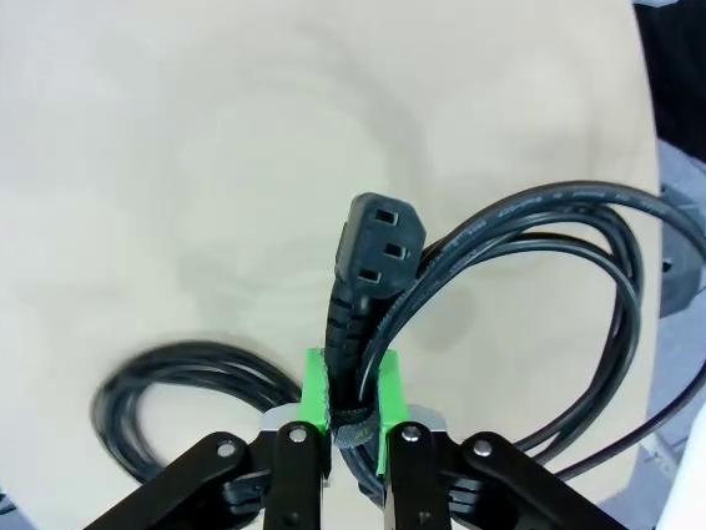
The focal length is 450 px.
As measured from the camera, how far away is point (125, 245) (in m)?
0.233

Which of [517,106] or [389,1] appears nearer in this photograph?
[389,1]

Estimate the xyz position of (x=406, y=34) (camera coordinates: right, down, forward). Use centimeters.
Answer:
(2.8, -11.7, 20.8)

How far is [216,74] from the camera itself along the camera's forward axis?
207 mm

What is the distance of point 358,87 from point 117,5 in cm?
13.8

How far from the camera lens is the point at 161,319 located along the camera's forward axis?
25.1 cm

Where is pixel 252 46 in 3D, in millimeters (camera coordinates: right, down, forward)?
(-49, -109, 204)

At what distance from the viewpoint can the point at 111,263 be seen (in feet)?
0.775

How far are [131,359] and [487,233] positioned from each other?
23.3cm

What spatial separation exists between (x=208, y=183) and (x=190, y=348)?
100 mm

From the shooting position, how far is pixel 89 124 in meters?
0.207

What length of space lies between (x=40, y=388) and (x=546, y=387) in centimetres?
36.6

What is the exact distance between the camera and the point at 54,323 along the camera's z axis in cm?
24.6

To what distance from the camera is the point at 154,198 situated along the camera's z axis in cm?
22.6

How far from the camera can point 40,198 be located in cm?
21.8

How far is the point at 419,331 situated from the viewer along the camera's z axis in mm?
268

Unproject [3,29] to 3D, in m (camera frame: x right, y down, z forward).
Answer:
(-0.203, -0.139, 0.178)

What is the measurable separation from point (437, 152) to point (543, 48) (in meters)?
0.087

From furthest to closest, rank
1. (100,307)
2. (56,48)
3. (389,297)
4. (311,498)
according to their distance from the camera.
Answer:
1. (100,307)
2. (56,48)
3. (389,297)
4. (311,498)

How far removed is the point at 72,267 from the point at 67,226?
2.6 centimetres

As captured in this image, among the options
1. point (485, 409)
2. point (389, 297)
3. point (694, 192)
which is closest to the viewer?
point (389, 297)

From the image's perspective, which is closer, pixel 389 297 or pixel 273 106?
pixel 389 297

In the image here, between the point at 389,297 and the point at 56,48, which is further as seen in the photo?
the point at 56,48
